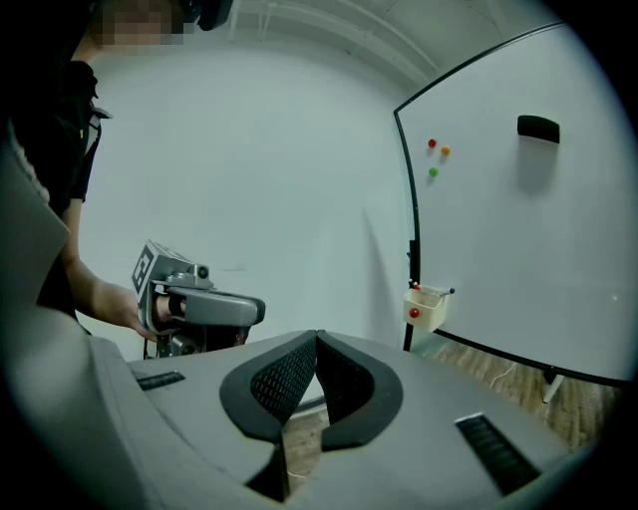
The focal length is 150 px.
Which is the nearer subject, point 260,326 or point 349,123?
point 260,326

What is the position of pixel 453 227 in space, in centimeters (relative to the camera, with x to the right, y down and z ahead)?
(41.0, -7.8, 36.8)

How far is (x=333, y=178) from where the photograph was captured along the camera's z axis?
868 mm

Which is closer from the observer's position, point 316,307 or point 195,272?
point 195,272

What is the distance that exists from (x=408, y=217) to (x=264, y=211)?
113.7cm

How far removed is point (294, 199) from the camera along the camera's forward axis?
77.3 centimetres

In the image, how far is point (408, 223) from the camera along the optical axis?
1.17 m

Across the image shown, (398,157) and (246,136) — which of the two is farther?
(398,157)

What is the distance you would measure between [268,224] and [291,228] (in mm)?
118

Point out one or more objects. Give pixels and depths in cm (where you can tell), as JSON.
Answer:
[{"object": "thin marker", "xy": [449, 292], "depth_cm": 33.9}, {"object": "black eraser", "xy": [538, 128]}, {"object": "whiteboard", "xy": [517, 249]}]

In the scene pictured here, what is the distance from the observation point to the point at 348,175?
3.000 ft

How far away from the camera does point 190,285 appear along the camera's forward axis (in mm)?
156

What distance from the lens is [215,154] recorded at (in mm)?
599

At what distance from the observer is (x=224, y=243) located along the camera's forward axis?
63.6 centimetres

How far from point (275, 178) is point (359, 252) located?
0.66m

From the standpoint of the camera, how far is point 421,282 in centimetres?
48.4

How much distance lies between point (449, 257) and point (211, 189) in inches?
39.30

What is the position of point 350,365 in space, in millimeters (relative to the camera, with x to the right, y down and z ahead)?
(17, 60, 68)
